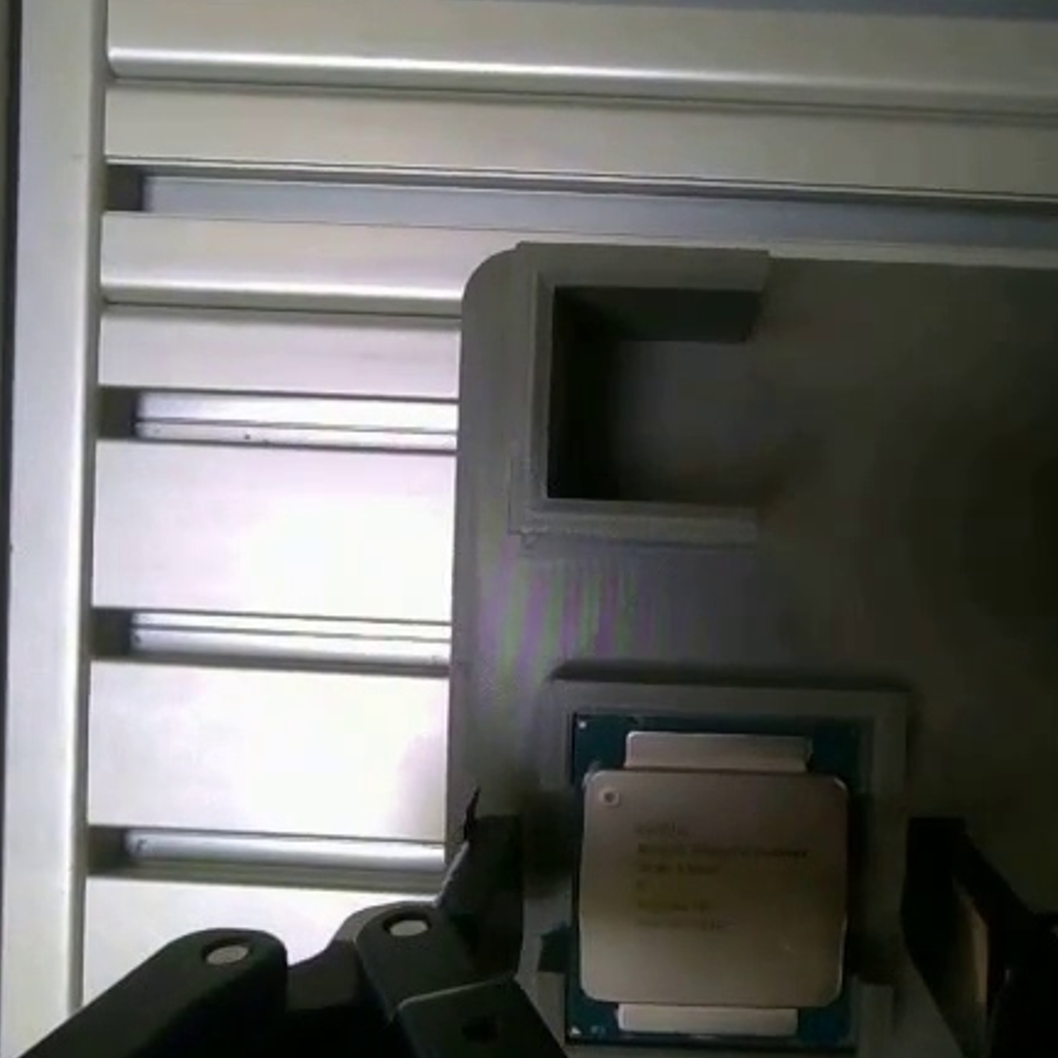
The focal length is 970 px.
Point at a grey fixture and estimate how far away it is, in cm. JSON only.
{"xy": [983, 511], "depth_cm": 16.4}
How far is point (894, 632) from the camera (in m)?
0.165
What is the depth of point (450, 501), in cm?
17.2
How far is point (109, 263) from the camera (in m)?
0.171
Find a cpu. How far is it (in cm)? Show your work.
Location: (715, 894)
Opposite edges: (719, 1044), (730, 691)
Span in pixels = √((730 - 719)² + (1044 - 691)²) = 353 px
Actual span ≈ 5.8 cm
Distance = focal length × actual span / span in pixels = 970 × 5.8 / 353 = 15.9 cm
